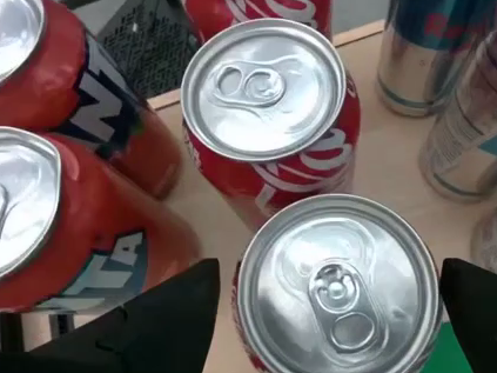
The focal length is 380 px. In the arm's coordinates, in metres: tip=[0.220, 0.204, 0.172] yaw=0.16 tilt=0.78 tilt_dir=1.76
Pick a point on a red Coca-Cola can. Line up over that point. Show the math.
Red Coca-Cola can: at (336, 293)
Where the gripper would land: (331, 276)
Error right in the picture ~ 0.001 m
Error up in the picture ~ -0.008 m
Picture right, in the arm's axes = (cos(yaw), sin(yaw)) = (cos(0.16), sin(0.16)) = (0.987, 0.159)
Picture up, in the arm's axes = (-sin(yaw), cos(yaw)) = (-0.159, 0.987)
Move = error right * picture right + error up * picture up = 0.001 * (0.987, 0.159) + (-0.008) * (-0.159, 0.987) = (0.002, -0.008) m
Target = tip + move = (0.220, 0.204) + (0.002, -0.008) = (0.222, 0.196) m
Length of the move = sqrt(0.002**2 + (-0.008)**2) = 0.008 m
Lined up already (within 0.02 m)? 0.008 < 0.02, so yes
